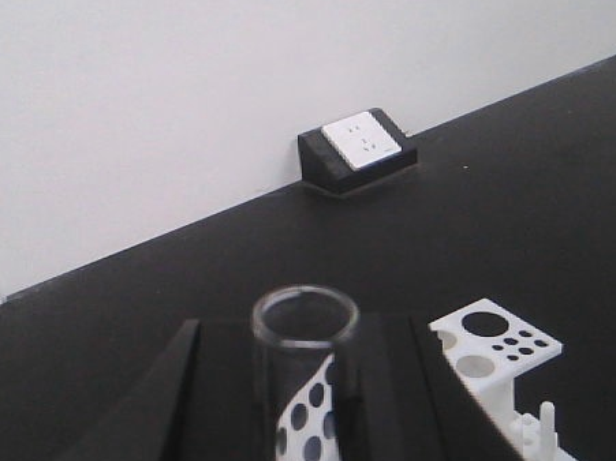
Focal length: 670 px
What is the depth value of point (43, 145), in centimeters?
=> 74.3
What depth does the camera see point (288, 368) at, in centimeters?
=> 10.0
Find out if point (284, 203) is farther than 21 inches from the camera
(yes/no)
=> Yes.
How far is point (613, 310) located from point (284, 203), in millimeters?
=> 430
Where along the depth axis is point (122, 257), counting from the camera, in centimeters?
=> 82.2
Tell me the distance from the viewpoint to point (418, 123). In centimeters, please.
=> 105.6
